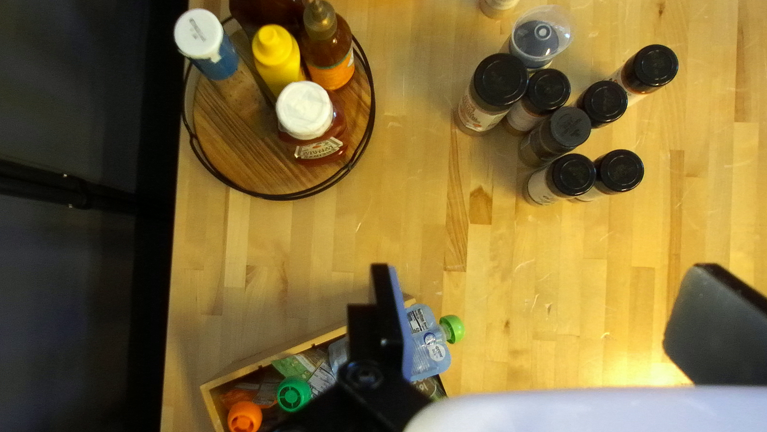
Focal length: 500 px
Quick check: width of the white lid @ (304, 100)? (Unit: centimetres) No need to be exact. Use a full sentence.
From the image, the width of the white lid @ (304, 100) is estimated at 5 cm.
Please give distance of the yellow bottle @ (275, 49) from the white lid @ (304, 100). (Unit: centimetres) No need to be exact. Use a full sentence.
Going straight from the yellow bottle @ (275, 49) to the white lid @ (304, 100) covers 6 cm.
